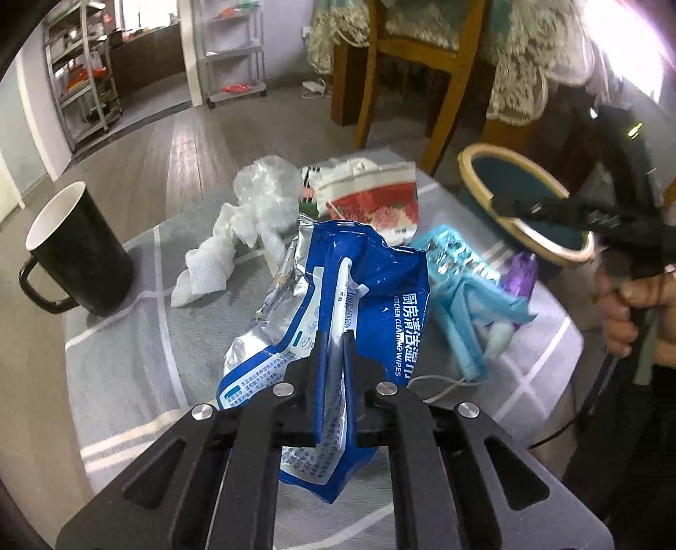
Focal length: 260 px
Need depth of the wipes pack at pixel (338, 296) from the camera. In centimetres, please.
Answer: roughly 13.1 cm
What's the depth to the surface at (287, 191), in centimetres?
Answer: roughly 22.7 cm
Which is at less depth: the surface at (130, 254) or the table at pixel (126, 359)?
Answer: the table at pixel (126, 359)
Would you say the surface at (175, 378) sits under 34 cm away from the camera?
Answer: yes
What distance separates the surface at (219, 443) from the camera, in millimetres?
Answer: roughly 58 mm
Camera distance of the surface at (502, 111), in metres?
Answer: roughly 0.355 m
